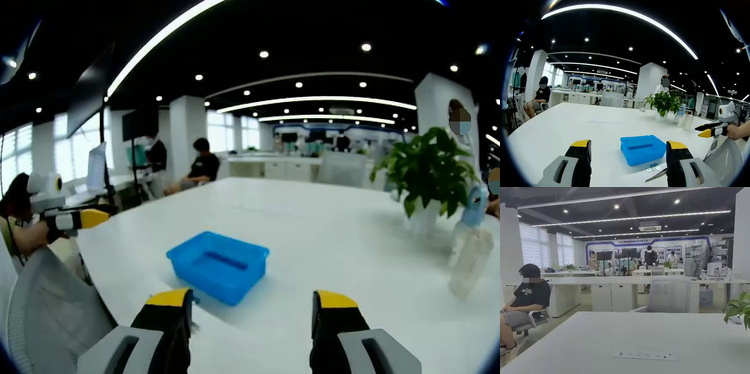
> Which is farther away in this picture, the point at (279,234) or the point at (216,324)?
[1] the point at (279,234) [2] the point at (216,324)
1
> How far is the point at (238,281) from where the picture was taken?
[1] 23.7 centimetres [2] 13.9 centimetres [3] 4.8 centimetres [4] 8.2 centimetres
1
> how far past the point at (198,242) is the point at (283,237), depth-wise
[1] 8.3 centimetres [2] 15.7 centimetres
1
> Is the point at (252,200) nearer to the point the photo was taken from than the point at (184,223)?
[1] No [2] Yes
1
